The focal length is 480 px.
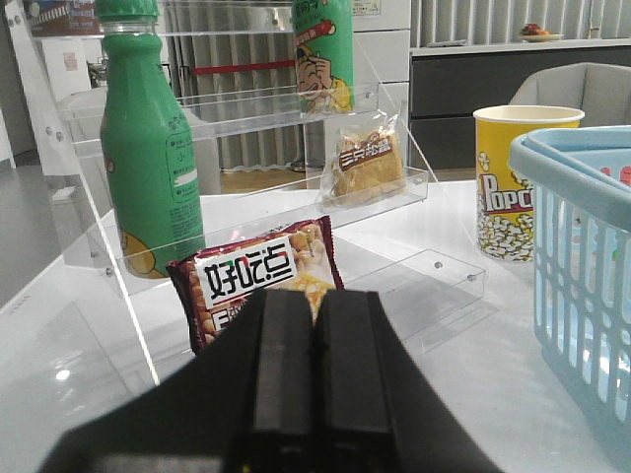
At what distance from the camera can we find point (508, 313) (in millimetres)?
493

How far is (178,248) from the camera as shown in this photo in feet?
1.223

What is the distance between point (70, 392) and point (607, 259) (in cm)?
42.1

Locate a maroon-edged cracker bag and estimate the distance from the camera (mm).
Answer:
(261, 281), 372 mm

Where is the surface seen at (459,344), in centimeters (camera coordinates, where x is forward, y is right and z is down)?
(44.9, 13.3, 12.0)

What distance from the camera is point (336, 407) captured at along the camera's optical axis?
0.242 feet

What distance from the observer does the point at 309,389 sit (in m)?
0.081

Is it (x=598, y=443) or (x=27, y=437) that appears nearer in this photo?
(x=598, y=443)

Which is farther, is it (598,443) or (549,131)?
(549,131)

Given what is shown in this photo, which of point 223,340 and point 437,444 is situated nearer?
point 437,444

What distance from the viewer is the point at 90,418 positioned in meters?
0.381

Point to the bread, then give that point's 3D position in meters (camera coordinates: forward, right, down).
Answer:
(367, 163), at (0.493, 0.052, -0.053)

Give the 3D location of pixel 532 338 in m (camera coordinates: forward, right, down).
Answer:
(0.452, 0.201, 0.115)

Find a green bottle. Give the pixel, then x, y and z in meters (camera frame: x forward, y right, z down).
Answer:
(149, 168), at (0.352, -0.121, -0.034)

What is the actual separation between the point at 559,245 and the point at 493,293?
0.188 metres

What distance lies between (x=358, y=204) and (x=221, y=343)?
411mm

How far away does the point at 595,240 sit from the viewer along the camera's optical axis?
0.311 meters

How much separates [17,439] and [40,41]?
1.081 ft

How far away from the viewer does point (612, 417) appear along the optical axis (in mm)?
320

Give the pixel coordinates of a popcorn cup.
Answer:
[518,177]

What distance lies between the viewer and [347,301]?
106 millimetres
